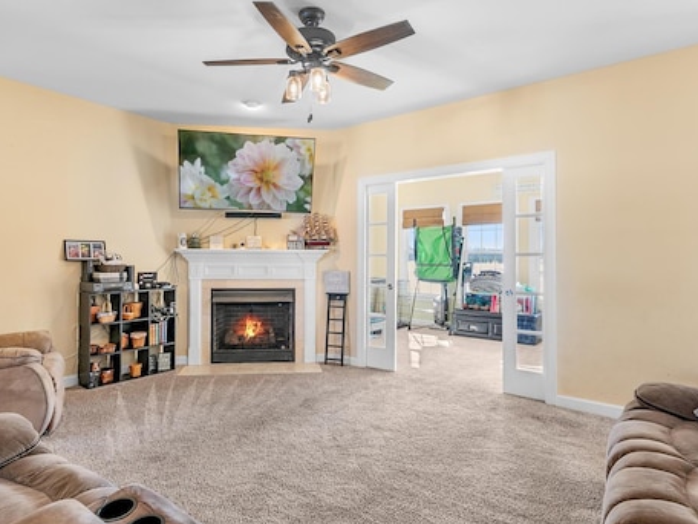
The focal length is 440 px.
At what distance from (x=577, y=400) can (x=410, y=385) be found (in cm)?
142

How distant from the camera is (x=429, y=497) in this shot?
239 centimetres

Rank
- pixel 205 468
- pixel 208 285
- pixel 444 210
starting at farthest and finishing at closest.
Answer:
pixel 444 210 > pixel 208 285 > pixel 205 468

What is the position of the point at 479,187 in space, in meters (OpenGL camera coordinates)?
(2.25, 1.31, -7.96)

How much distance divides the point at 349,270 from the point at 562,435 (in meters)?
2.67

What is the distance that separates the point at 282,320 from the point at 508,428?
2770 mm

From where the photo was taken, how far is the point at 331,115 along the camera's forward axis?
471 cm

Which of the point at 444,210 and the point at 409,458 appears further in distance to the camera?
the point at 444,210

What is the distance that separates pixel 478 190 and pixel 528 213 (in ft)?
13.0

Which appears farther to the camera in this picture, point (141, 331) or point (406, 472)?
point (141, 331)

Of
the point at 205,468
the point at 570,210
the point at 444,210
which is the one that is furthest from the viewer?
the point at 444,210

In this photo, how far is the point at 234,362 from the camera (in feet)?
16.5

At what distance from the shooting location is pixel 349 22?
280 centimetres

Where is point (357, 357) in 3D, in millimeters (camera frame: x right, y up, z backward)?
(74, -1105, -5148)

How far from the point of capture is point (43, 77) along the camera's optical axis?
352 centimetres

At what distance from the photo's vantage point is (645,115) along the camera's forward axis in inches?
139

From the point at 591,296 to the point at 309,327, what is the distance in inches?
113

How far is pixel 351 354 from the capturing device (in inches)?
205

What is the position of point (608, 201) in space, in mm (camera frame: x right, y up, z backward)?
(2044, 484, -3705)

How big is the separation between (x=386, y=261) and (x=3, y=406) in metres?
3.64

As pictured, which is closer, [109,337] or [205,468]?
[205,468]

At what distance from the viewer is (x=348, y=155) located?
516 centimetres

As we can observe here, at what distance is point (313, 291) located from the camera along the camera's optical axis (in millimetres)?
5219
